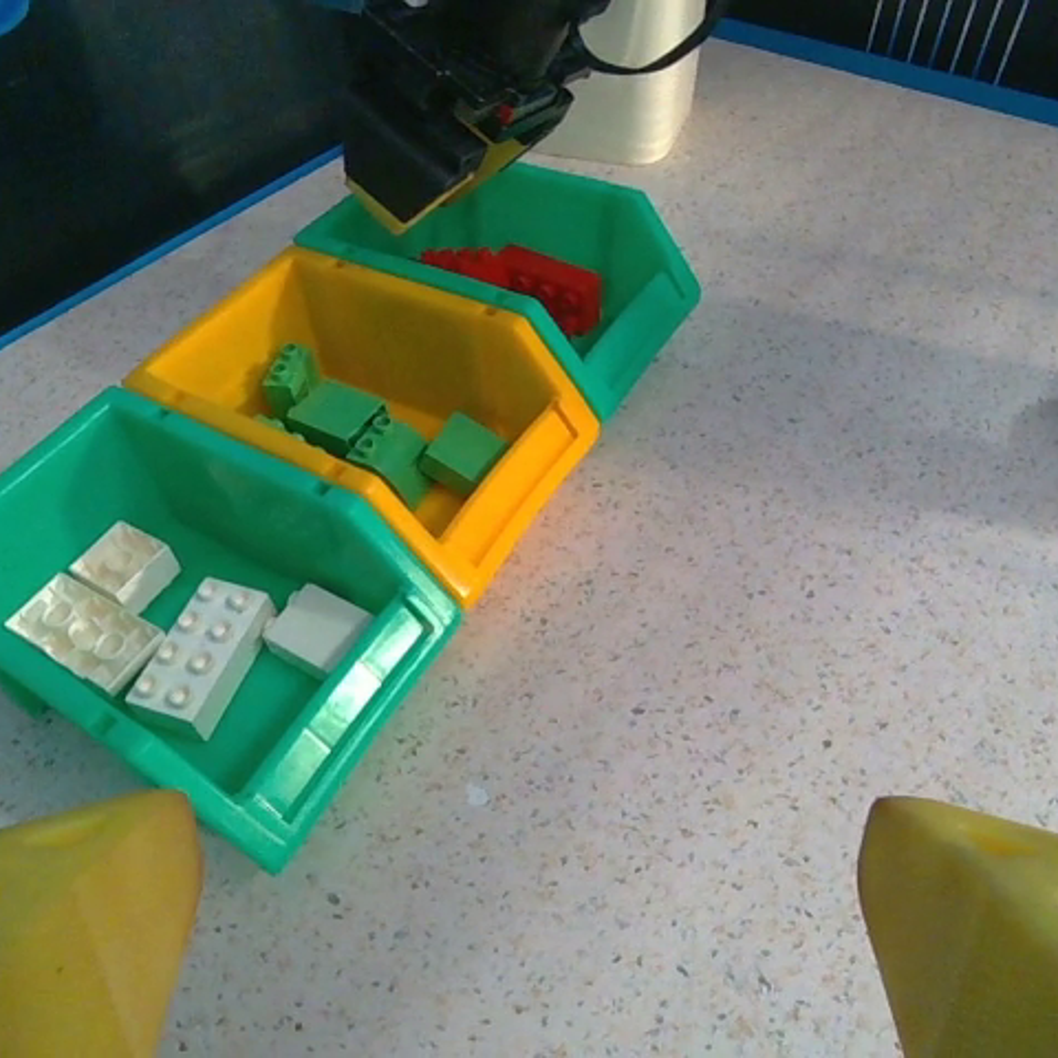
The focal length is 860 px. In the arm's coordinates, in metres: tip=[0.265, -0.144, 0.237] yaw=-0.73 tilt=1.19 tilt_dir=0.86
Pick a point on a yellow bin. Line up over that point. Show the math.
Yellow bin: pixel (441, 353)
Spot straight below the gripper: below the image
Error right in the image ≈ -0.051 m
Error up in the image ≈ 0.300 m
Image right, in the arm's axes = (cos(yaw), sin(yaw)) = (cos(-0.73), sin(-0.73)) = (0.745, -0.667)
Image up, in the arm's axes = (-sin(yaw), cos(yaw)) = (0.667, 0.745)
Move = error right × image right + error up × image up = -0.051 × (0.745, -0.667) + 0.300 × (0.667, 0.745) = (0.162, 0.258) m
New position = tip + move = (0.265, -0.144) + (0.162, 0.258) = (0.427, 0.114) m
Distance to move = √(0.162² + 0.258²) = 0.305 m
Lined up already (within 0.02 m)? 0.305 ≥ 0.02, so no
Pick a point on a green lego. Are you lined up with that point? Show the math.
Green lego: pixel (466, 450)
Spot straight below the gripper: below the image
Error right in the image ≈ -0.040 m
Error up in the image ≈ 0.261 m
Image right, in the arm's axes = (cos(yaw), sin(yaw)) = (cos(-0.73), sin(-0.73)) = (0.745, -0.667)
Image up, in the arm's axes = (-sin(yaw), cos(yaw)) = (0.667, 0.745)
Move = error right × image right + error up × image up = -0.040 × (0.745, -0.667) + 0.261 × (0.667, 0.745) = (0.144, 0.221) m
New position = tip + move = (0.265, -0.144) + (0.144, 0.221) = (0.409, 0.077) m
Distance to move = √(0.144² + 0.221²) = 0.264 m
Lined up (within 0.02 m)? 0.264 ≥ 0.02, so no
